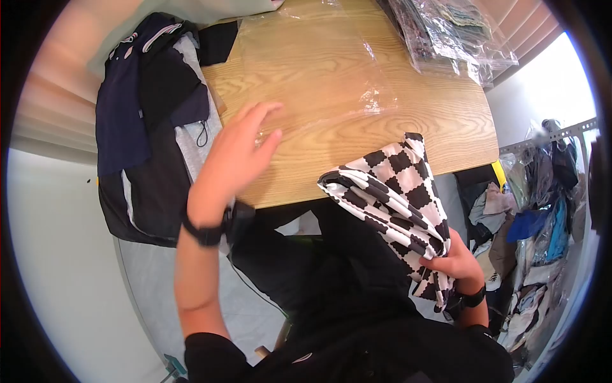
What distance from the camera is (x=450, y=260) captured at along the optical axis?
223 mm

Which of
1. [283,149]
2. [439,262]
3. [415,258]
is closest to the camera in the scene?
[439,262]

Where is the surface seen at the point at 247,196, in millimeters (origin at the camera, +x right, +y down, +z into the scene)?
(-114, 21, 350)

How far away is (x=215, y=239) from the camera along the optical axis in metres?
0.217

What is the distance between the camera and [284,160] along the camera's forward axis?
0.356 meters

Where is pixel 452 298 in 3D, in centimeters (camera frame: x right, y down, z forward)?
(26.2, 20.9, 23.8)

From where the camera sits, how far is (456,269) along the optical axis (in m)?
0.216

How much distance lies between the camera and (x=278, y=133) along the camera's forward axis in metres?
0.261

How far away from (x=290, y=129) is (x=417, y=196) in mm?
252

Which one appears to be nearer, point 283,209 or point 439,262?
point 439,262

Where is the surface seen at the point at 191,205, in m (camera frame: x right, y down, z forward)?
(-0.137, 0.025, 0.199)

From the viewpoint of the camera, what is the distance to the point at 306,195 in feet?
1.139

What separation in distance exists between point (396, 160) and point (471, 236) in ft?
3.584

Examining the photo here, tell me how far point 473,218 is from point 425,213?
97.7 centimetres

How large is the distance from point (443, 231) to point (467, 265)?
0.079 metres

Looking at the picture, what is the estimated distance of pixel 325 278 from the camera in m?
0.447

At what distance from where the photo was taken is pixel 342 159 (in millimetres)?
350

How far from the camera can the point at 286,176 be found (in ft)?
1.155

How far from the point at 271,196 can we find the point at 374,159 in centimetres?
19.2

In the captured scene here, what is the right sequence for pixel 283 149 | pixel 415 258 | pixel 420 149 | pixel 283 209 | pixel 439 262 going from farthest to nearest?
1. pixel 283 209
2. pixel 283 149
3. pixel 420 149
4. pixel 415 258
5. pixel 439 262

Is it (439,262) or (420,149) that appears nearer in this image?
(439,262)

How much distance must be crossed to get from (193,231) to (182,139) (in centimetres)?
23.0
